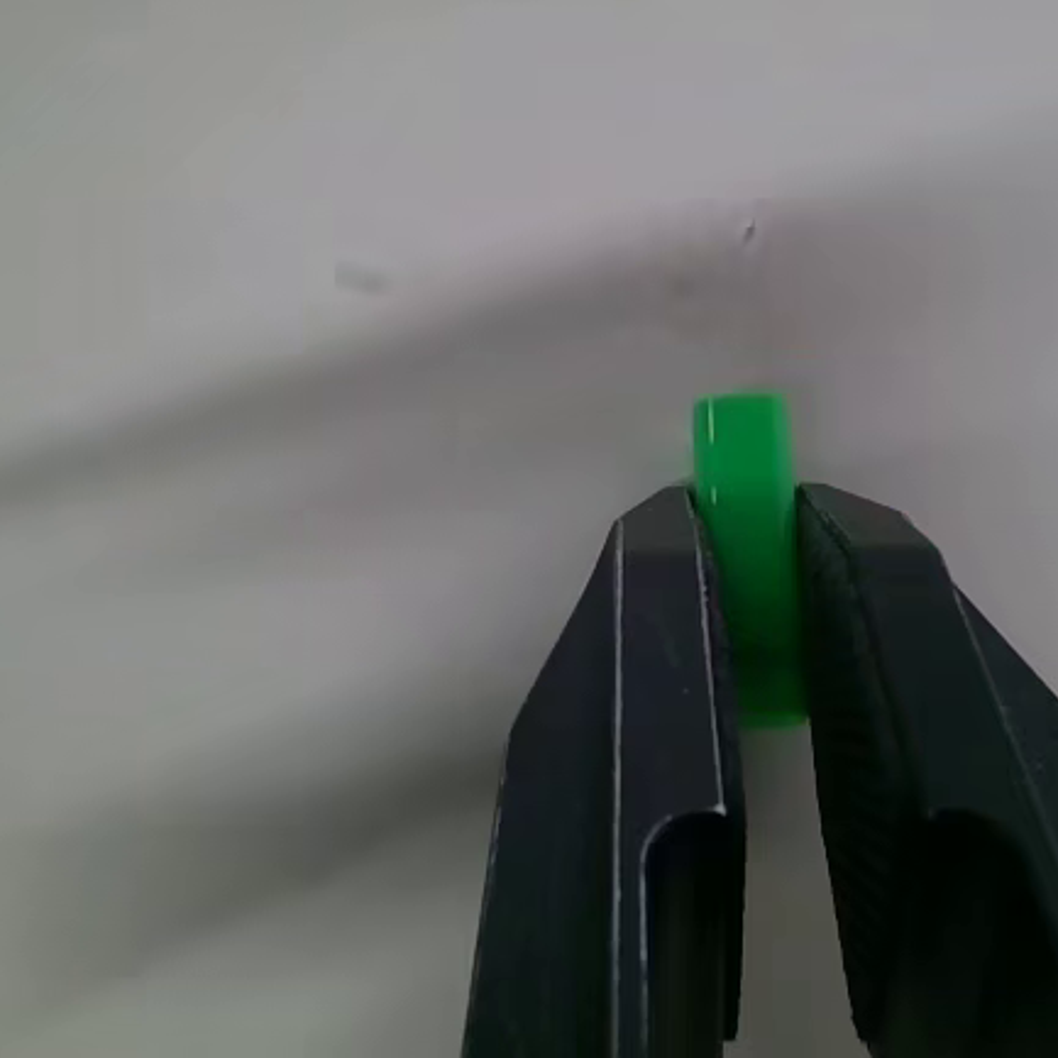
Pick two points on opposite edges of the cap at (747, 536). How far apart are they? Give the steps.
Physical span ≈ 3.2 cm
Endpoints: (741, 394), (755, 726)
Span in pixels = √((755 − 741)² + (726 − 394)²) = 332 px
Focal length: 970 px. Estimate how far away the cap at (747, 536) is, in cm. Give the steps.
Distance = focal length × physical span / span in pixels = 970 × 3.2 / 332 = 9.3 cm
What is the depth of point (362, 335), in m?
0.115
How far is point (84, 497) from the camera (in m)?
0.104
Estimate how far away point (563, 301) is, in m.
0.120
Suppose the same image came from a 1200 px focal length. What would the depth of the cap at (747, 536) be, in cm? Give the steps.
Distance = focal length × physical span / span in pixels = 1200 × 3.2 / 332 = 11.6 cm
